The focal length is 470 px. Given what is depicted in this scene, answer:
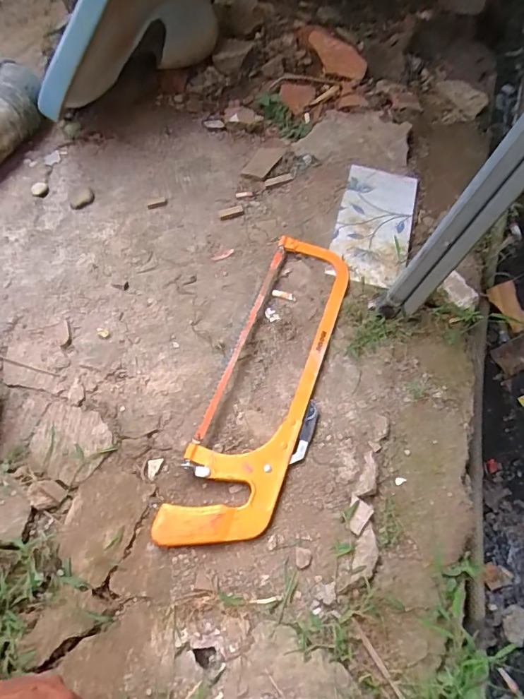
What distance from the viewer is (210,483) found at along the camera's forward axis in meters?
0.55

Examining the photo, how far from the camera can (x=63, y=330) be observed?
665 mm

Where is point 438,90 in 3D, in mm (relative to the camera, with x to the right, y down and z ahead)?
(357, -522, 949)

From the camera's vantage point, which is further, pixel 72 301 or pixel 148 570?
pixel 72 301

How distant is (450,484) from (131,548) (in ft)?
1.18

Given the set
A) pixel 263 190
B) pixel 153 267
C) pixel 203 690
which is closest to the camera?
pixel 203 690

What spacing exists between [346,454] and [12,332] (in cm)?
49.1

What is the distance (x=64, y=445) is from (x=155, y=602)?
218 mm

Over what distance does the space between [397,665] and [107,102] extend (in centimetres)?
100.7

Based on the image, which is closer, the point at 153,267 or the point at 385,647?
the point at 385,647

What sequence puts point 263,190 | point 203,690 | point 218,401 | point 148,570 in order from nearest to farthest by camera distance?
point 203,690 → point 148,570 → point 218,401 → point 263,190

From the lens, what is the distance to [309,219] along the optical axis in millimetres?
752

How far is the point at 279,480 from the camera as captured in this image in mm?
533

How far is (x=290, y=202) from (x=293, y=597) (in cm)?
58.0

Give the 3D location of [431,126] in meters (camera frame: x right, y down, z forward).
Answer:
(0.327, -0.431, 0.910)

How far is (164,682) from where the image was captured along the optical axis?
441 millimetres

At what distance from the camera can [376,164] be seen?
0.82 m

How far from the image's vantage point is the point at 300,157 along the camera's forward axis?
82.4cm

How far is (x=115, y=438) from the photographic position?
0.57 meters

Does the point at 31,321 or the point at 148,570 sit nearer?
the point at 148,570

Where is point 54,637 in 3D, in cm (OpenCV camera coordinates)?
(-20.5, 28.6, 46.6)

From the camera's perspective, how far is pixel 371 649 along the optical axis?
0.45 meters

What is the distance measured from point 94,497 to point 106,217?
0.46 metres
